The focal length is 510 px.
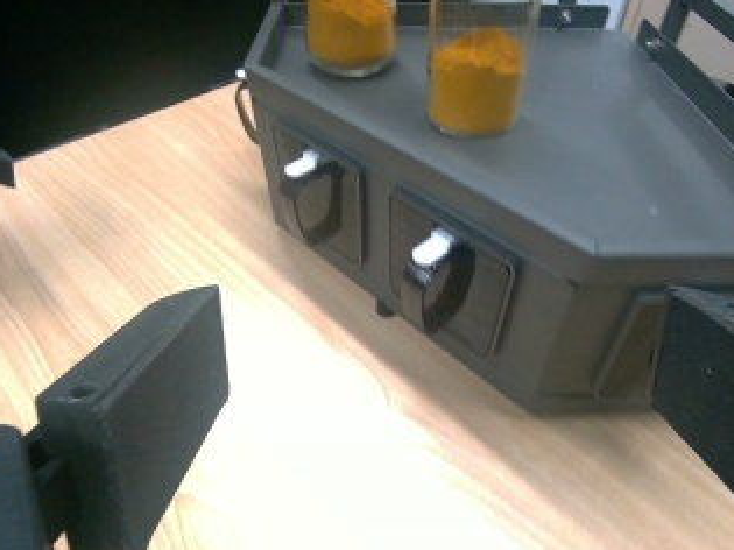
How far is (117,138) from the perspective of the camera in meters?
0.550

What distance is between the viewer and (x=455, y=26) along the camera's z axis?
0.263 meters

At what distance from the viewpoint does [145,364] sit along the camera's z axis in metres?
0.071

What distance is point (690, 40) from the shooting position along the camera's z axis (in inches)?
53.30

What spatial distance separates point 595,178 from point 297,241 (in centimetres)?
24.4

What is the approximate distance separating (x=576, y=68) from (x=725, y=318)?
0.343 m

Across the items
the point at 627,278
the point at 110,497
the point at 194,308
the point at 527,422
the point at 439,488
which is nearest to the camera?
the point at 110,497

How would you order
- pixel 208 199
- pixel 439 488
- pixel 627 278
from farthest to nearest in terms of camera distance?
pixel 208 199 > pixel 439 488 > pixel 627 278

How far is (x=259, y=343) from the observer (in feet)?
1.166

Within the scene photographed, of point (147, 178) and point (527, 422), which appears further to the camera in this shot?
point (147, 178)

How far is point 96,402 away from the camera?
6.3cm

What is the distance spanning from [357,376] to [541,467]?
0.125m

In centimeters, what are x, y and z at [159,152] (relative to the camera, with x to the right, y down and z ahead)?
(-21.2, -12.5, 53.0)

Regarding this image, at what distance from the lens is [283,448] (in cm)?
30.1

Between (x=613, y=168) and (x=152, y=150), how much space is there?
445 mm

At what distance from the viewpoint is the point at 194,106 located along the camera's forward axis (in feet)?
1.963

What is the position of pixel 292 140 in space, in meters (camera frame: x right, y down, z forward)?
(-0.048, -0.088, 0.334)

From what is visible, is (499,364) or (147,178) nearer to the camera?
(499,364)

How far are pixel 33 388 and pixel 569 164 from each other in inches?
14.19

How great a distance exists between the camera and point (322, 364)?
341 mm

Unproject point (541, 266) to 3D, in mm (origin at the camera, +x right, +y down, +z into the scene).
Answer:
(80, -4, 228)

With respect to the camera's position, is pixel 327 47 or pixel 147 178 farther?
pixel 147 178
